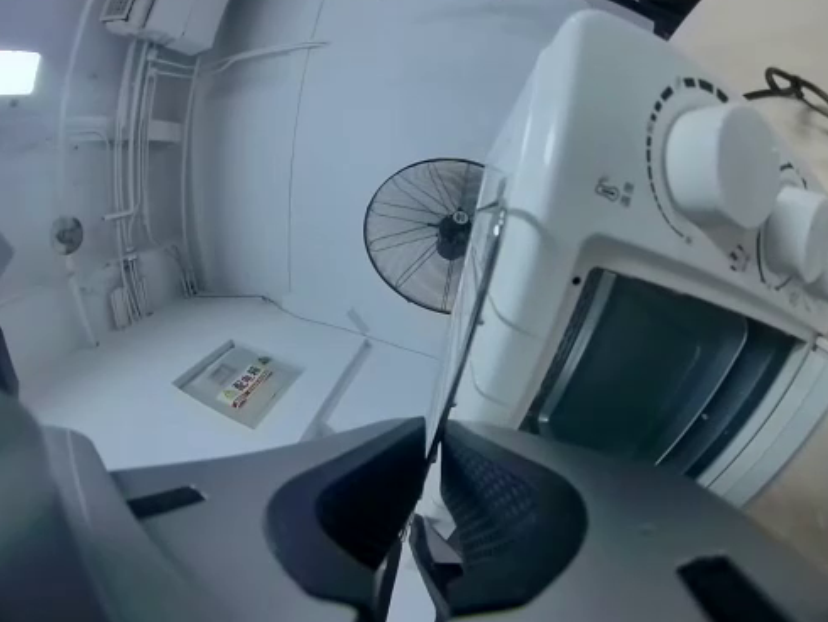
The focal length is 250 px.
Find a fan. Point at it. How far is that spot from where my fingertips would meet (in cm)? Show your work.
Where the fingertips would meet: pixel (415, 410), depth ≈ 10.7 cm
Fan: pixel (418, 222), depth ≈ 106.2 cm
Ahead = object depth − fingertip depth = 106.2 − 10.7 = 95.5 cm
Right of the fingertips ≈ -5.0 cm
Down from the fingertips ≈ -34.7 cm
Distance = √(ahead² + right² + down²) = √(95.5² + (-5.0)² + (-34.7)²) = 101.7 cm
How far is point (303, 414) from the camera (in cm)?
99.8
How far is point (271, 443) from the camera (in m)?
0.824
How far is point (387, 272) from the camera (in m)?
1.152
